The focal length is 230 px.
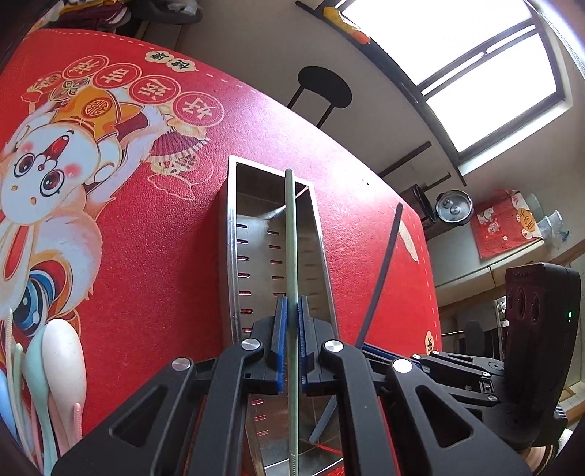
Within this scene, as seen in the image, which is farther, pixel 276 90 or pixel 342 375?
pixel 276 90

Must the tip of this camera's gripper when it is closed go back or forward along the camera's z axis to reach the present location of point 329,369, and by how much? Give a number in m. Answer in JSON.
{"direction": "back", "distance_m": 0.060}

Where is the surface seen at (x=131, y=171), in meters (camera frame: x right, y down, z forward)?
(-0.144, -0.066, 0.160)

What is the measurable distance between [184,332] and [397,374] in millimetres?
144

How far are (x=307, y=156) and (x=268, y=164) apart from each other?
0.293ft

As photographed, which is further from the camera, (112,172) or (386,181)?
(386,181)

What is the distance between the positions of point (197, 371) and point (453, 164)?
1.676 metres

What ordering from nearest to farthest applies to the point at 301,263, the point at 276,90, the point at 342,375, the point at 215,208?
the point at 342,375, the point at 215,208, the point at 301,263, the point at 276,90

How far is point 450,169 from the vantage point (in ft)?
3.931

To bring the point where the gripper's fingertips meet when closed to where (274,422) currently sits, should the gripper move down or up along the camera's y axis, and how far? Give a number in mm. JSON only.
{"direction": "down", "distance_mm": 120}

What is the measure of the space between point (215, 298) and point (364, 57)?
3.666 ft

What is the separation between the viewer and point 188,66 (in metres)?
0.256

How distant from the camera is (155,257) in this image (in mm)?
153

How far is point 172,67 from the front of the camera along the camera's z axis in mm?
235

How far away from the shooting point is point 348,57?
0.733m

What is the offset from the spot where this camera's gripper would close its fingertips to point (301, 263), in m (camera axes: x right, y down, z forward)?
(0.011, -0.016, 0.093)

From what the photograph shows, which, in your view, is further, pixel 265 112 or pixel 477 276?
pixel 477 276

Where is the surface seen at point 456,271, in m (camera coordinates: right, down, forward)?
(1.256, 0.207, 1.369)

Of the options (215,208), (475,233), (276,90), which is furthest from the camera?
(475,233)

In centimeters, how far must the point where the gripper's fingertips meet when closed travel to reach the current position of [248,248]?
9.0

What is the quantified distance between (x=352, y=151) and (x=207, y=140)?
118.4cm

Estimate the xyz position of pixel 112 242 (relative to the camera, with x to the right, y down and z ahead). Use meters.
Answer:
(-0.137, -0.001, 0.133)

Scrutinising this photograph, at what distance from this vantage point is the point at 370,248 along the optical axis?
344 mm

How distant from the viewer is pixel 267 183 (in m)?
0.219

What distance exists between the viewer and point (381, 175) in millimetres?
1347

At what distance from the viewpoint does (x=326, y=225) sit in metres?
0.294

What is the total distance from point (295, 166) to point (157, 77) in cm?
25.0
